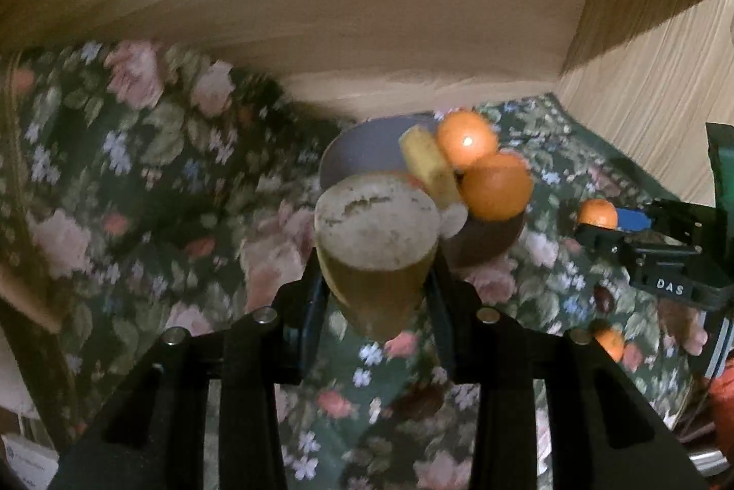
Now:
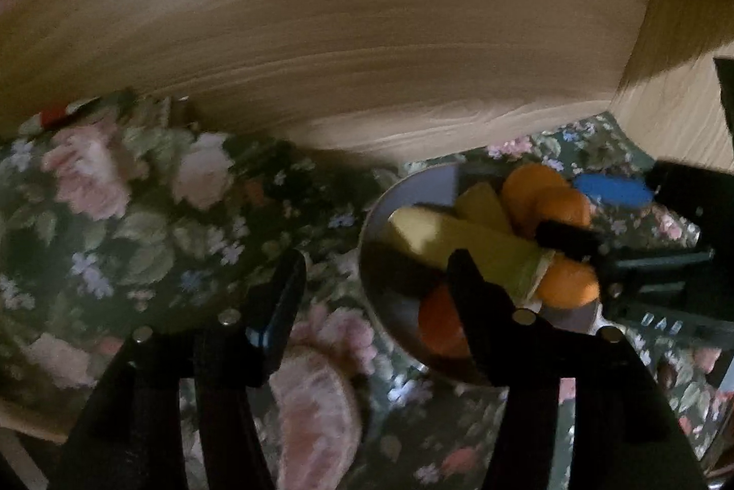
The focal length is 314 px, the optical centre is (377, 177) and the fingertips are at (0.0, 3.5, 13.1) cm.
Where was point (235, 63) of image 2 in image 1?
[240, 27]
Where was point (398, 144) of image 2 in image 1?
[358, 102]
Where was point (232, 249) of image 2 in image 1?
[225, 150]
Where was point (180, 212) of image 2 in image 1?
[193, 113]
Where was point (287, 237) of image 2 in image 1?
[265, 155]
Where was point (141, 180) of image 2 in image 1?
[171, 84]
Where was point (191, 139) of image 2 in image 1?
[209, 62]
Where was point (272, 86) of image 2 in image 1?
[265, 46]
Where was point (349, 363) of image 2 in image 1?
[307, 250]
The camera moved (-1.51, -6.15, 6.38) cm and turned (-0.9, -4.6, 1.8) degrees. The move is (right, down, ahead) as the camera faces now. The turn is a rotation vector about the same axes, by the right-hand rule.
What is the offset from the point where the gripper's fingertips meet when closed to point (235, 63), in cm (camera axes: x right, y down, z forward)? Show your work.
In image 1: (240, 27)
Lens distortion: too large to triangulate
Depth by eye ~ 19.3 cm
Right of the camera ~ -9.9 cm
Down from the camera ~ -7.9 cm
Offset = (right, down, depth) - fingertips = (-9.9, -7.9, 19.3) - (0.0, 3.5, 13.1) = (-9.9, -11.4, 6.2) cm
Between the fingers? no
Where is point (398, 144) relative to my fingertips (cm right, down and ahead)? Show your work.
In image 1: (358, 102)
Lens distortion: small
Corrected for the turn = (358, 102) rotated by (0.9, 4.6, -1.8) degrees = (381, 97)
Shift in y = 97 - 144 = -47 px
Pixels from centre = 97 - 177 = -80 px
Depth = (focal length * move down - pixels from centre * move ahead) / shift = (314 * (-6.15) - (-80) * 6.38) / (-47) = (-1931.1 - (-510.4)) / (-47) = -1420.7 / (-47) = 30.2 cm
Right of the camera = (x - centre x) * depth / focal length = (398 - 377) * 30.2 / 314 = 2.0 cm
Down from the camera = (y - centre y) * depth / focal length = (144 - 177) * 30.2 / 314 = -3.2 cm
Offset = (right, down, depth) - fingertips = (2.0, -3.2, 30.2) - (0.0, 3.5, 13.1) = (2.0, -6.7, 17.1) cm
Between the fingers? no
